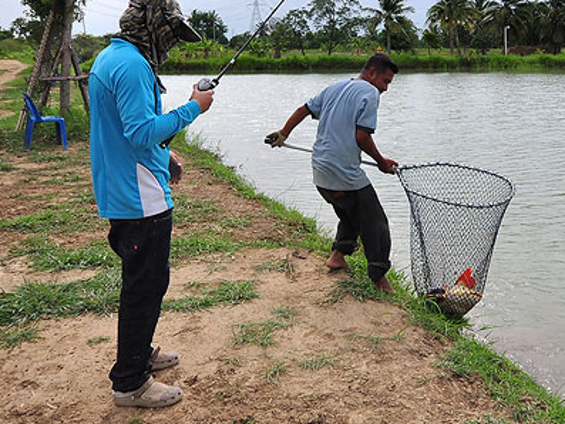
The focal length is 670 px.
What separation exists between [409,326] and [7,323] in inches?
95.8

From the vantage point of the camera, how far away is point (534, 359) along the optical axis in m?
4.49

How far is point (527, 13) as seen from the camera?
185ft

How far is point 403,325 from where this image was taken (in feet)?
14.2

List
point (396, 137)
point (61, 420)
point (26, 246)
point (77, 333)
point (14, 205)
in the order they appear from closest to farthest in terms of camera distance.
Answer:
point (61, 420) → point (77, 333) → point (26, 246) → point (14, 205) → point (396, 137)

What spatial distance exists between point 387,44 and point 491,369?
5553 cm

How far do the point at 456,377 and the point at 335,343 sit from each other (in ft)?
2.44

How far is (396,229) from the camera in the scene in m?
7.24

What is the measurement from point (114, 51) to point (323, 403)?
1.93 m

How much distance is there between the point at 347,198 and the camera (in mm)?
4738

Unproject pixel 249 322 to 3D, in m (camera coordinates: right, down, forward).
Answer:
(-0.17, 0.66, 4.34)

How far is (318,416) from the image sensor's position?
332 centimetres

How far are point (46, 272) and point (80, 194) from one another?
2.58m

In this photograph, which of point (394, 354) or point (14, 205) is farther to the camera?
point (14, 205)

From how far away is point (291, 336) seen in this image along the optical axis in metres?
4.15

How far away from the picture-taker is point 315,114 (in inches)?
188

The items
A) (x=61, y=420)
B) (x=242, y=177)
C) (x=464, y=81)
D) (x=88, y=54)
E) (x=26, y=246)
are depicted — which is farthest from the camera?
(x=88, y=54)

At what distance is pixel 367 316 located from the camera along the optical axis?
14.5 ft

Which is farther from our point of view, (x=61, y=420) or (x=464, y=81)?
(x=464, y=81)

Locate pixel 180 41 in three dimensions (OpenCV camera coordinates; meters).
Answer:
(-0.49, -0.85, 3.33)

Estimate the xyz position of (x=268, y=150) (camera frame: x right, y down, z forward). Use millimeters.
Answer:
(-224, -1207, 12852)

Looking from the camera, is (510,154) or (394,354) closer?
(394,354)

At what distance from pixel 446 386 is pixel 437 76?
38.3 meters
